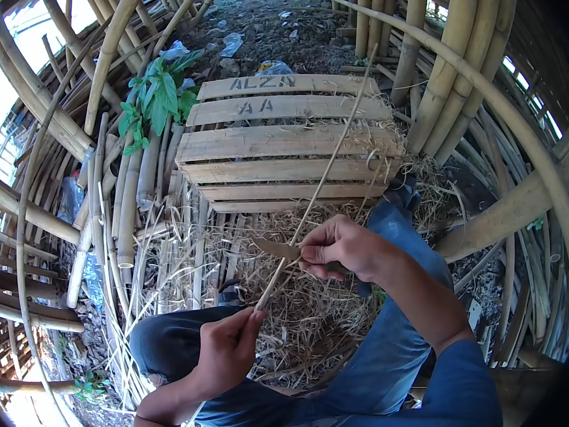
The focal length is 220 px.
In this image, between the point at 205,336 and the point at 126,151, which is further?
the point at 126,151

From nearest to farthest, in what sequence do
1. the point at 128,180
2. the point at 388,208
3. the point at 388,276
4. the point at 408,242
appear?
the point at 388,276 → the point at 408,242 → the point at 388,208 → the point at 128,180

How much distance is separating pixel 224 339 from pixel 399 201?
676 millimetres

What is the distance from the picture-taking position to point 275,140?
0.511 m

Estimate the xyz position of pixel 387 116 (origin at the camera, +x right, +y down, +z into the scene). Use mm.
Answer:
(298, -271, 527)

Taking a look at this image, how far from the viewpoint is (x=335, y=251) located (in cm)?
24.2

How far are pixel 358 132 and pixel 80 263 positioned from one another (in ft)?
4.502

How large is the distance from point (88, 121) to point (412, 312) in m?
1.430

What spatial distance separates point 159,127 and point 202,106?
0.426 m

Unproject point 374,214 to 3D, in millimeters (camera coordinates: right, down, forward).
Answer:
(300, 5, 681)

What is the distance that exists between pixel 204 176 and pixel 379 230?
0.518 m

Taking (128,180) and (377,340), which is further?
(128,180)

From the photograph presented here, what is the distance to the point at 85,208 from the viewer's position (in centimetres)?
76.1

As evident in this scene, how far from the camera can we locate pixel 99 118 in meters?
0.940

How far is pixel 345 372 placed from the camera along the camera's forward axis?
1.218 ft

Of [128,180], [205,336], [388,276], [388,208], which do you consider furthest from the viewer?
[128,180]

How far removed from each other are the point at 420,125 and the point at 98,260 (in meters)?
1.495

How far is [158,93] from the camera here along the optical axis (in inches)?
29.01

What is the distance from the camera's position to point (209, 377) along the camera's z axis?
19.1cm

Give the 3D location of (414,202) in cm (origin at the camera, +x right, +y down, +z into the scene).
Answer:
(46.3, -3.4, 67.8)

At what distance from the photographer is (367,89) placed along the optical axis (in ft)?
1.895

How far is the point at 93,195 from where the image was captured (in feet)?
2.466
